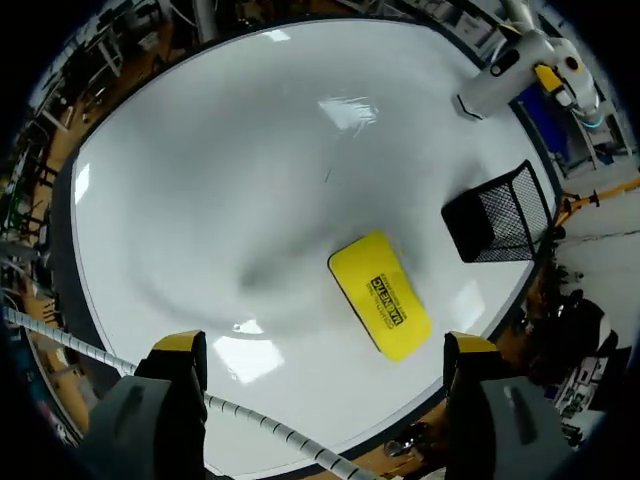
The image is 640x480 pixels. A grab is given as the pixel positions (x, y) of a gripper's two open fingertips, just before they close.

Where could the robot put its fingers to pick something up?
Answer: [[344, 321], [409, 276]]

